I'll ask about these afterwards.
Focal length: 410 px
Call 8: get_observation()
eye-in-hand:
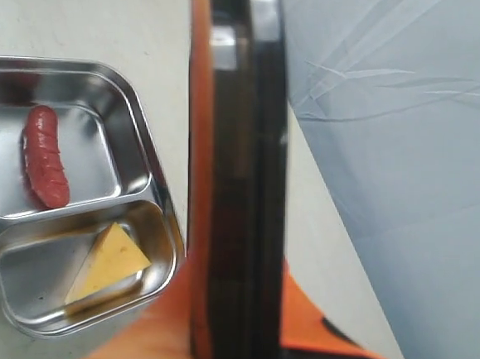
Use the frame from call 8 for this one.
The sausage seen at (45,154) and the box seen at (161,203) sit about 0.107 meters from each other.
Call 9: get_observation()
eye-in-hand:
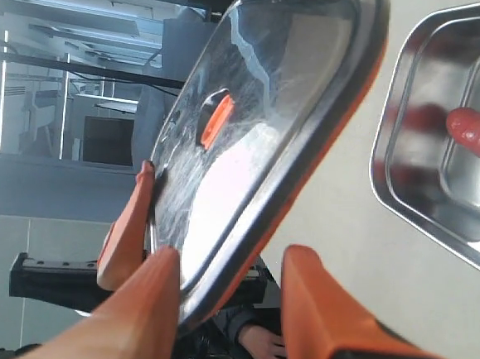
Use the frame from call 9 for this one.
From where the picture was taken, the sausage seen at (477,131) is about 0.293 meters away.
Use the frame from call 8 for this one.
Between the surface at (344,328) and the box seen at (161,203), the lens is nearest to the box seen at (161,203).
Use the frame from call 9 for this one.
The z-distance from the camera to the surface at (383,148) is 0.351 meters.
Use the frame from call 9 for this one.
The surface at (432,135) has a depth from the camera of 0.352 meters.
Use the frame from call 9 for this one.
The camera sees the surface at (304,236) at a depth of 0.631 meters.
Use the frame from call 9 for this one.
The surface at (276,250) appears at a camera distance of 0.752 meters.
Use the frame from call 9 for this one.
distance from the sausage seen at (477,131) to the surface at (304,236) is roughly 0.365 meters
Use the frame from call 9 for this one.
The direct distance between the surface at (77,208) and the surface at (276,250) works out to 1.106 meters.
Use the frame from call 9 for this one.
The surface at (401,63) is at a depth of 0.333 meters.
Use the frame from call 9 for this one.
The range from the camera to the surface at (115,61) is 4.709 meters.
